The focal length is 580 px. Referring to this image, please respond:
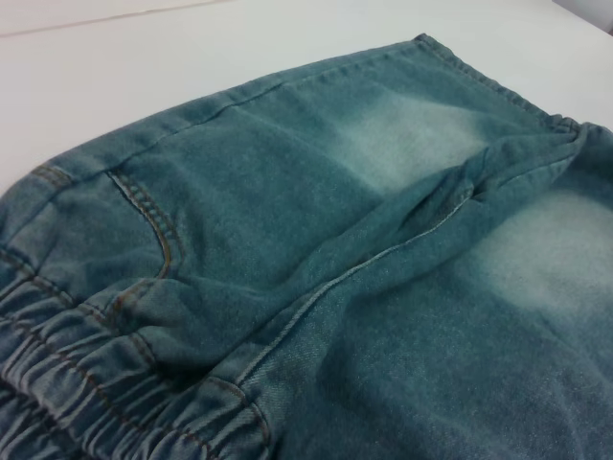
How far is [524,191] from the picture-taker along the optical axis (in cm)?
37.1

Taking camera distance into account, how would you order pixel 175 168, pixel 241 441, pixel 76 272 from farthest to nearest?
1. pixel 175 168
2. pixel 76 272
3. pixel 241 441

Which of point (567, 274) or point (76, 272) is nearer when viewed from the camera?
point (76, 272)

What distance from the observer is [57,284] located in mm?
242

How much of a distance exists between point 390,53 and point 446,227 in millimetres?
238

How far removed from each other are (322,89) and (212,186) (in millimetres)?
152

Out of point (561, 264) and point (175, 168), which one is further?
point (561, 264)

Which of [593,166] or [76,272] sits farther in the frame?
[593,166]

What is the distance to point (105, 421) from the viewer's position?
0.21 metres

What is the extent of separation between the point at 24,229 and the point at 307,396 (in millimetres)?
143

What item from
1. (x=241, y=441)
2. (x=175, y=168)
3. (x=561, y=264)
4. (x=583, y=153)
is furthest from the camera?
(x=583, y=153)

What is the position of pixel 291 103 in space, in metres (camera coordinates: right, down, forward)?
(-0.006, -0.091, 0.410)

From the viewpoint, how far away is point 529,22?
2.293ft

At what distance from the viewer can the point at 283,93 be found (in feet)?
1.36

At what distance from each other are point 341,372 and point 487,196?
15.7 centimetres

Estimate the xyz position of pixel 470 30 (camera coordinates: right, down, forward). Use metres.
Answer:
(0.181, -0.216, 0.628)

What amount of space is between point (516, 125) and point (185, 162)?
0.962ft

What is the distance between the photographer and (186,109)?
36.7 cm

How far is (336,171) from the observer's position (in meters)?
0.37

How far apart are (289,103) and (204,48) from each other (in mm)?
86

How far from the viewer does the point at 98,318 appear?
0.760 ft

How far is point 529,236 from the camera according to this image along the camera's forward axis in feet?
1.25

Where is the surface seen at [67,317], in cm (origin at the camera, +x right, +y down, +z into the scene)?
(-9.1, 3.3, 22.9)
